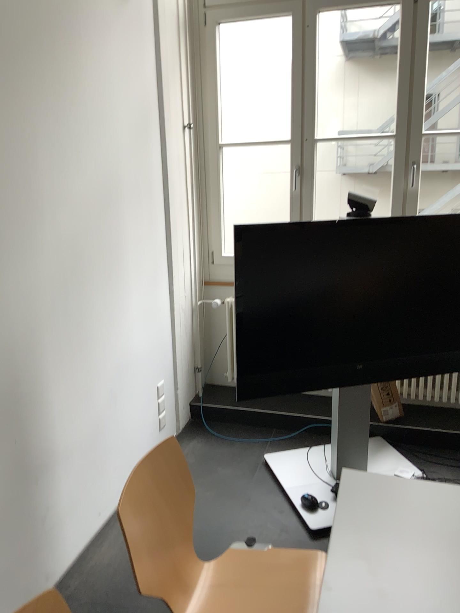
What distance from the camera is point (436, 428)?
3.03 metres

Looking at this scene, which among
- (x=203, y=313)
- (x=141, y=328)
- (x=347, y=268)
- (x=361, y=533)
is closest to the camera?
(x=361, y=533)

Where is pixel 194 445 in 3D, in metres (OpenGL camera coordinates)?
(-0.21, -0.88, -3.08)

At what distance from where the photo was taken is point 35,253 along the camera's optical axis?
73.2 inches

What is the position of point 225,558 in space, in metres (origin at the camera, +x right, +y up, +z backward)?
(-0.01, -0.82, -1.62)

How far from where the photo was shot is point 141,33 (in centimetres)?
254

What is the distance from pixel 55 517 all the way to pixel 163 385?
1043 millimetres

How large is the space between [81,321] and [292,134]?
71.6 inches

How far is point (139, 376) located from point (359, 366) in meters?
1.16

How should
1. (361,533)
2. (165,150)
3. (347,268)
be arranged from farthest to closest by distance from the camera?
(165,150)
(347,268)
(361,533)

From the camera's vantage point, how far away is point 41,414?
1935 mm

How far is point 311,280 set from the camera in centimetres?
240

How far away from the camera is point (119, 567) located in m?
2.14

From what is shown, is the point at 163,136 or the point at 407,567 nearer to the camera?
the point at 407,567

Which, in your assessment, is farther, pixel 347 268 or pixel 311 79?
pixel 311 79

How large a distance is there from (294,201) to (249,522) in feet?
6.36

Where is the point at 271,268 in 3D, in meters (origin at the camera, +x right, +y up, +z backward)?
(0.19, 0.14, -2.31)

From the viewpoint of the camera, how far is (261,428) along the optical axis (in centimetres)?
325

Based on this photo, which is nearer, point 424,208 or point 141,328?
point 141,328

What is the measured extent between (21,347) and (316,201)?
6.82 feet

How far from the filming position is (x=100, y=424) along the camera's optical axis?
2.40 m

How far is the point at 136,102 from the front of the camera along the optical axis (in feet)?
8.37

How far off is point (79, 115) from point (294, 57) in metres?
1.56
